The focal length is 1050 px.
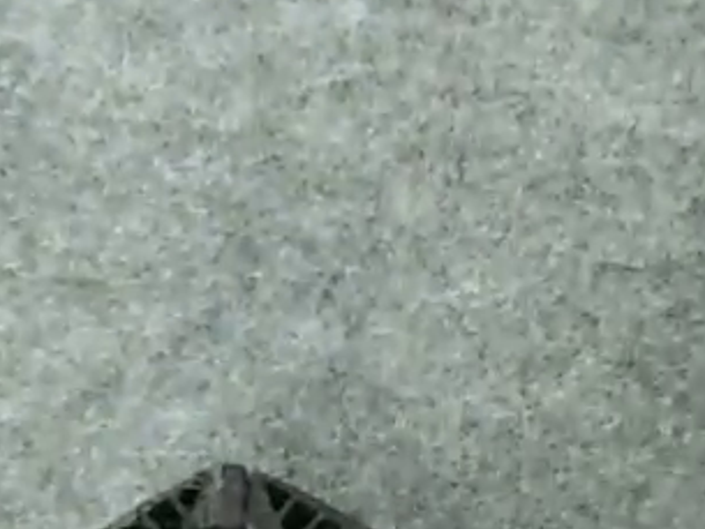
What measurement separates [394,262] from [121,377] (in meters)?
0.039

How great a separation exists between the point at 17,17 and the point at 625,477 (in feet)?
0.329

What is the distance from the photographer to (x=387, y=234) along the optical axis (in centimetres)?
13.9

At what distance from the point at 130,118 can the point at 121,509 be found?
2.02 inches

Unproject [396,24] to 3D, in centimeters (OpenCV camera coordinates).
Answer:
(0.6, -3.2, 14.3)

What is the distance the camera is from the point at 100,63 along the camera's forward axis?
0.462 feet

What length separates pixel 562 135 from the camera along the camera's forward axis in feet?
0.466

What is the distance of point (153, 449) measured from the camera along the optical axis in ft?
0.437

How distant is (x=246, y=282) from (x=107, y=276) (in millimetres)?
18

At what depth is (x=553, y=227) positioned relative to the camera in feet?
0.460

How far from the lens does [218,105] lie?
0.141m

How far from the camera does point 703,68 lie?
0.144 m

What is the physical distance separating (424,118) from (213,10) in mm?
32

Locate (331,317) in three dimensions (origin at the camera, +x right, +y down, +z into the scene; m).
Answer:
(-0.003, 0.007, 0.137)

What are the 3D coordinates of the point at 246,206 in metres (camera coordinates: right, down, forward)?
(-0.014, -0.008, 0.139)

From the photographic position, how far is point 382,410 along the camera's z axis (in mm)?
136

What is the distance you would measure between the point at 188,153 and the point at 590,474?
0.067 m

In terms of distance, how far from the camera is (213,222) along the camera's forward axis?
0.138 m
